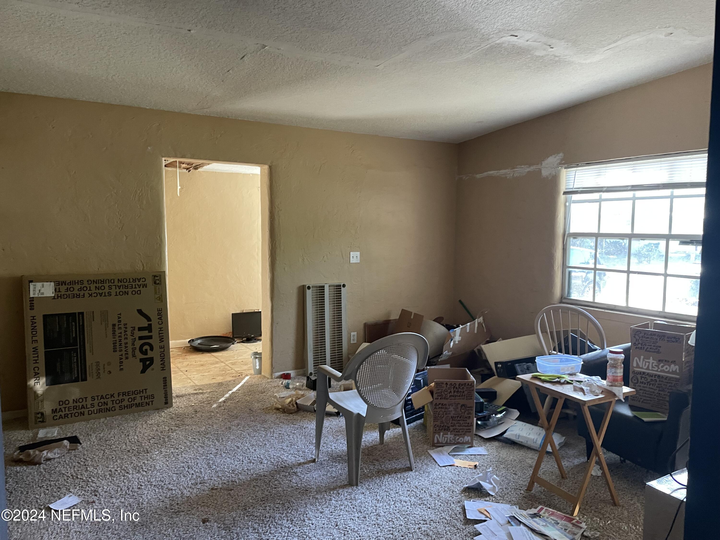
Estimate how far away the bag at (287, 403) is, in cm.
439.6
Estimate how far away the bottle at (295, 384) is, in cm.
492.1
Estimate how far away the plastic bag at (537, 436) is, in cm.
371.3
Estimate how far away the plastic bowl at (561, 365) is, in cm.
317.0
